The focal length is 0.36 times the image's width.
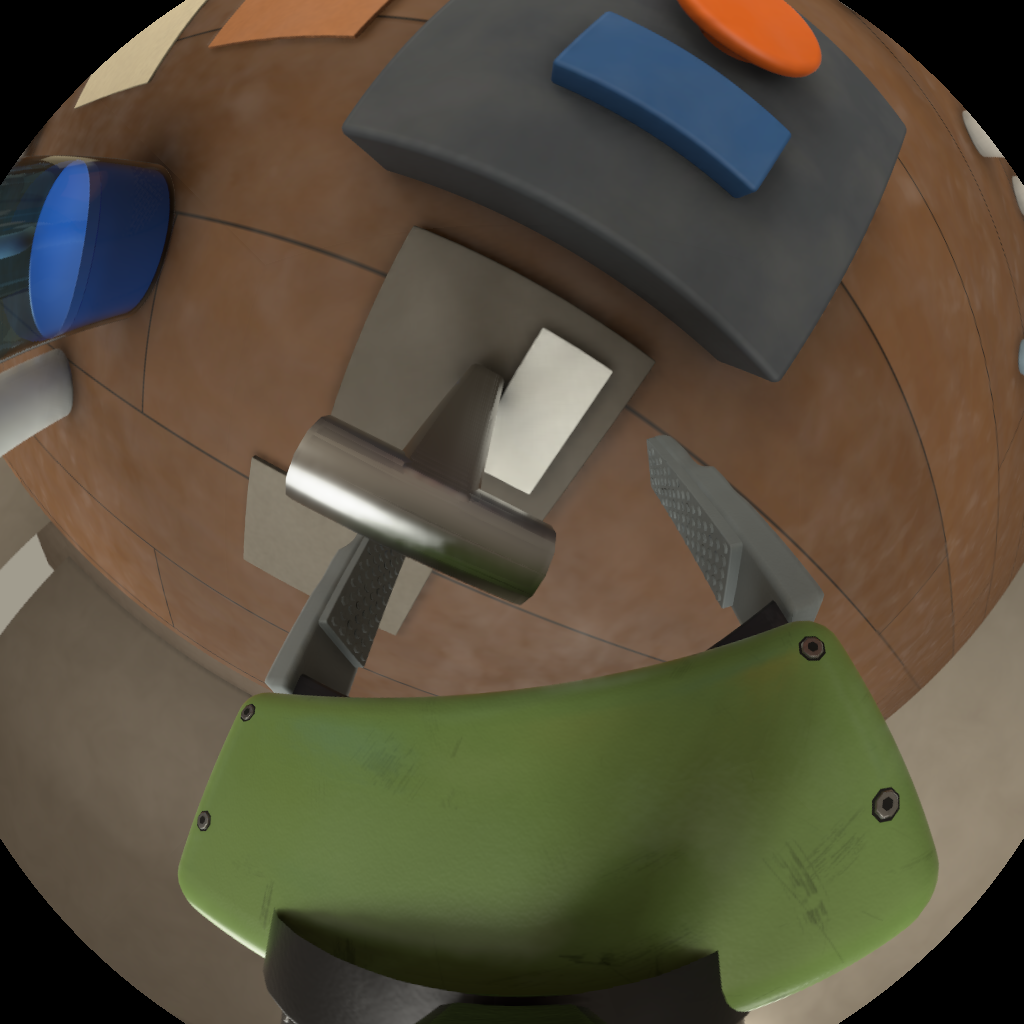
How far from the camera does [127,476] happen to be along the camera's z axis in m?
0.183

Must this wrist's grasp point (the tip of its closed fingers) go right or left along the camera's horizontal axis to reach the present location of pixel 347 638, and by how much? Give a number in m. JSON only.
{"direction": "left", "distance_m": 0.052}

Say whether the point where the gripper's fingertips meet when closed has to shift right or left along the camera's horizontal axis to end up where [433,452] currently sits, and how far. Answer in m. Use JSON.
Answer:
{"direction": "left", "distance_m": 0.017}

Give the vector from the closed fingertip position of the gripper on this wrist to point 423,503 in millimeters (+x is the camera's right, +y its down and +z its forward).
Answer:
(-17, 7, -92)

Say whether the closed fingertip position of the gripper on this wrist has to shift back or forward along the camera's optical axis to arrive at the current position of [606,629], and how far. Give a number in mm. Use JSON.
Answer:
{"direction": "forward", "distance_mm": 96}

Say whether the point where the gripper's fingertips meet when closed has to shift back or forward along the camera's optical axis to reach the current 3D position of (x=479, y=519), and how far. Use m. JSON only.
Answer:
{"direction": "back", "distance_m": 0.090}

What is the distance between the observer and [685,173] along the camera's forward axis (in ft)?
0.227

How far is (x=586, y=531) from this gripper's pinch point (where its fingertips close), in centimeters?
6.7

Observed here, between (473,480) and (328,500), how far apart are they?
24 mm

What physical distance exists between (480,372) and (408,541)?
97mm

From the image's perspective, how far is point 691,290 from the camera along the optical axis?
9.1 centimetres

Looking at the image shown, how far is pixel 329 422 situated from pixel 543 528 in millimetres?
40

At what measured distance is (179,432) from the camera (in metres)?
0.167

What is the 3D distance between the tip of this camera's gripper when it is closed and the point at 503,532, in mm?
90

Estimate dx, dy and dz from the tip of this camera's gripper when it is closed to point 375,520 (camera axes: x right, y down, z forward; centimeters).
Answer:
(-2.4, 0.9, -9.3)

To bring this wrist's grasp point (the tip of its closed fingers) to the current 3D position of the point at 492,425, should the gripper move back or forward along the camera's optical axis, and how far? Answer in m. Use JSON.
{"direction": "back", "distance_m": 0.053}

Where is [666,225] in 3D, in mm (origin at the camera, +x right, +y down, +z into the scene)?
(47, -87, 80)

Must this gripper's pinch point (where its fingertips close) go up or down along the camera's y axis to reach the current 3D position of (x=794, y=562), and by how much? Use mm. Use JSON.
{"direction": "down", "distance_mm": 19}

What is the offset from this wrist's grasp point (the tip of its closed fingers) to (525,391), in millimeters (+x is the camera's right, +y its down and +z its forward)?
(2, -43, 3)

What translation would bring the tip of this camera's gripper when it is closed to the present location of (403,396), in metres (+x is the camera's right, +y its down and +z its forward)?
(-0.052, -0.044, 0.008)
